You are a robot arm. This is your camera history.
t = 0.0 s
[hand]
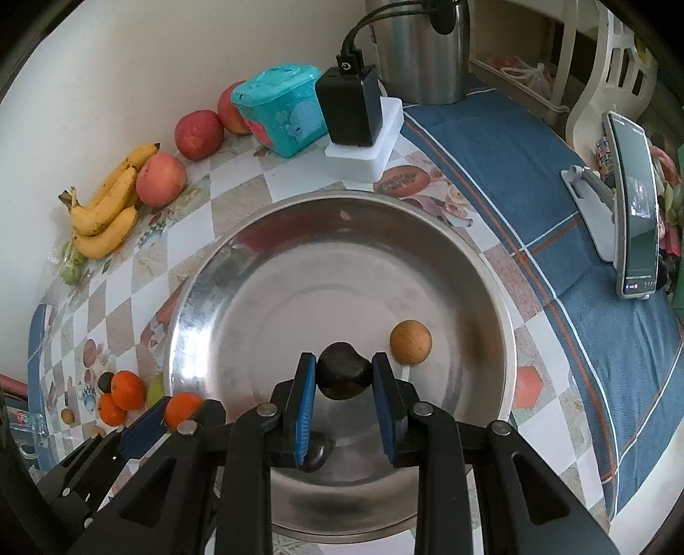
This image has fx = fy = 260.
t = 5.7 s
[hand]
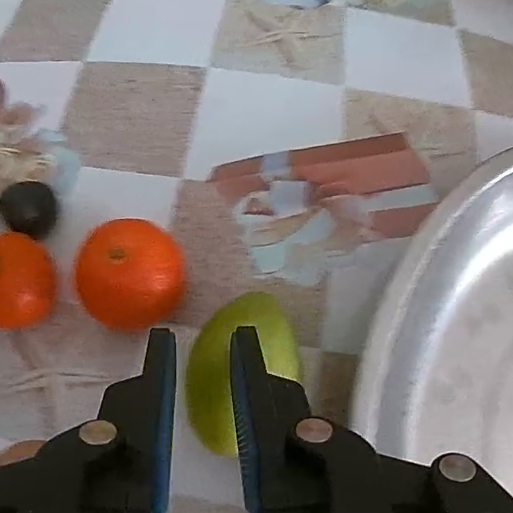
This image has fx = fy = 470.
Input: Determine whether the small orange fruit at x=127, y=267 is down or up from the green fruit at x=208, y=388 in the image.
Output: up
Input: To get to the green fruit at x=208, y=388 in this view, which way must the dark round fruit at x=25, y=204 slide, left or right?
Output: right
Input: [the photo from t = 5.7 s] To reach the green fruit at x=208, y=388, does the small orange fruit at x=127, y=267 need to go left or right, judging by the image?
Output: right
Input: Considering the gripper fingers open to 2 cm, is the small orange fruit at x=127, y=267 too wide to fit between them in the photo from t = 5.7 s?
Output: yes
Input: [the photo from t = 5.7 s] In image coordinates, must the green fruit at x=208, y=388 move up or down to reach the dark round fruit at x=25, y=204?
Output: up
